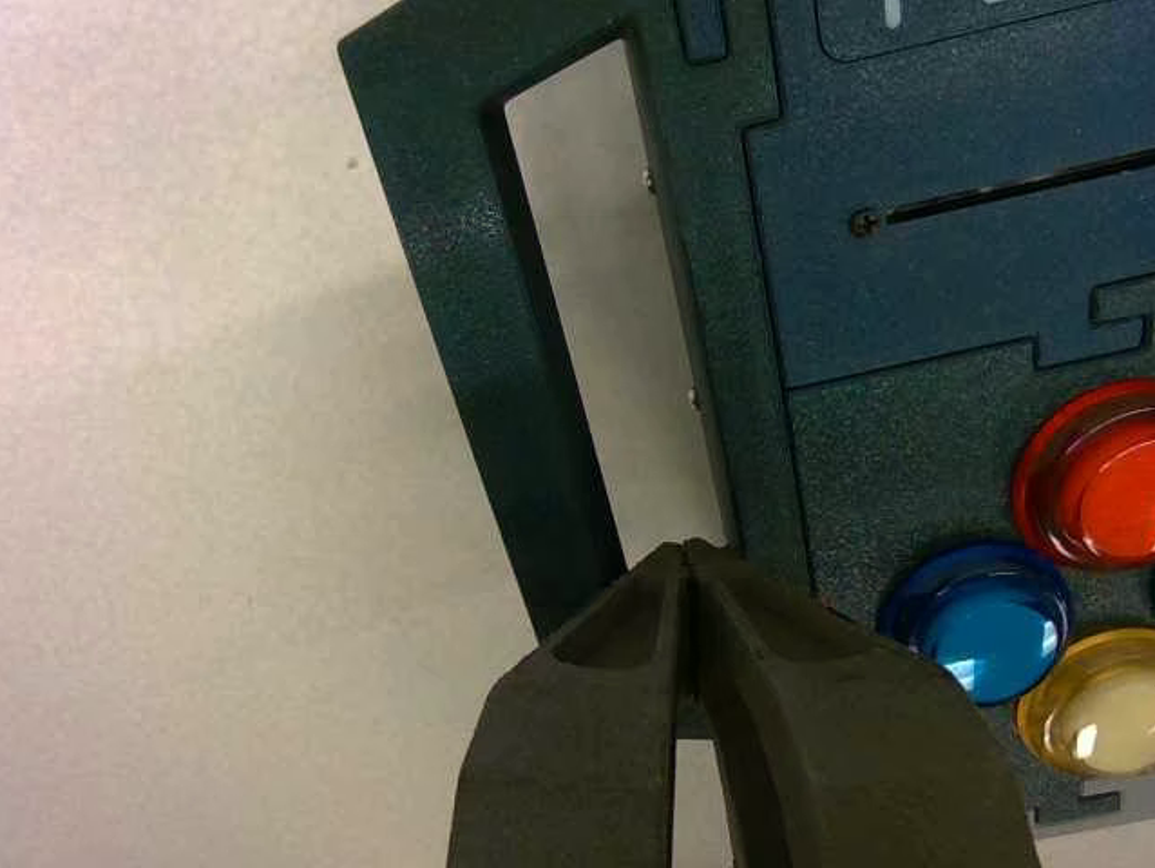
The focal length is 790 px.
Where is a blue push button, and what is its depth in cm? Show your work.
Location: (980, 618)
Opposite edges: (920, 565), (1055, 663)
Apparent size = √((1055 - 920)² + (663 - 565)²) = 167 px
Physical size ≈ 2.8 cm
Distance = focal length · physical size / apparent size = 790 · 2.8 / 167 = 13.2 cm
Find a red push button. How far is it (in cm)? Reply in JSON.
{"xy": [1121, 473], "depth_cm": 11.0}
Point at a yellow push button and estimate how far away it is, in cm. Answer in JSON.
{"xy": [1117, 707], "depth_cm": 13.2}
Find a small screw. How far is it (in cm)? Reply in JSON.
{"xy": [864, 220], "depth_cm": 10.2}
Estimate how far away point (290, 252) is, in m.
0.18
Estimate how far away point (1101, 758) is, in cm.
13.6
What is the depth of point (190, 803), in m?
0.25
